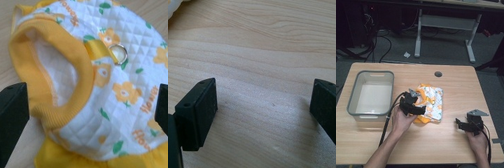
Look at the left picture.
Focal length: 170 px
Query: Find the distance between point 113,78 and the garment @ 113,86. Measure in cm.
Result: 0.9 centimetres.
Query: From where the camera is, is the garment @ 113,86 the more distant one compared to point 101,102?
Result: Yep.
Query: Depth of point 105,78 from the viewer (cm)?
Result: 14.9 centimetres.
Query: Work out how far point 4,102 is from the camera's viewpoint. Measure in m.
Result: 0.072 metres.
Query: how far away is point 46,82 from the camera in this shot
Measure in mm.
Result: 166 millimetres.
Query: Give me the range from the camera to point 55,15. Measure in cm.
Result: 16.3 centimetres.
